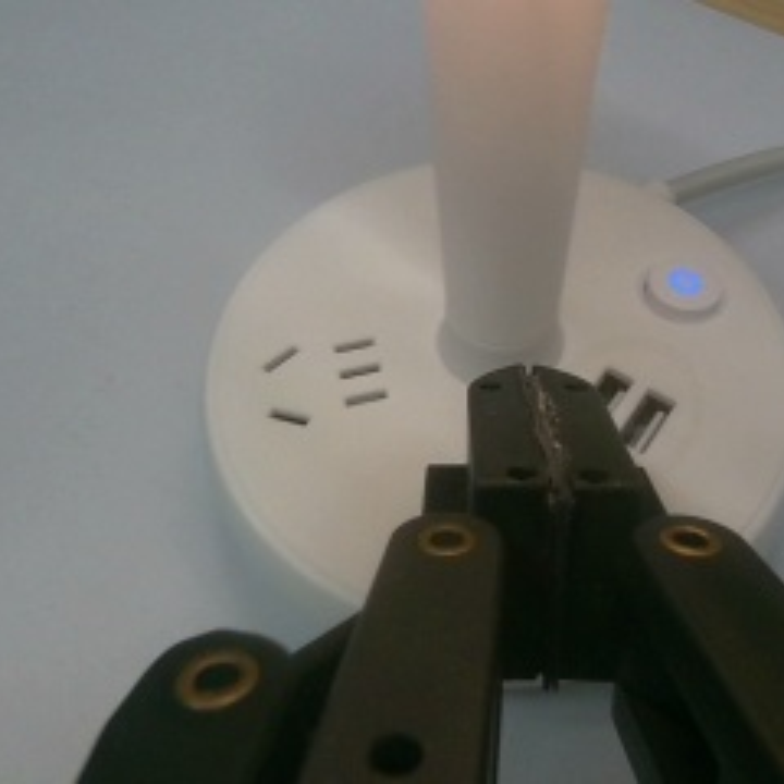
* **the round button_width (cm):** 1.5
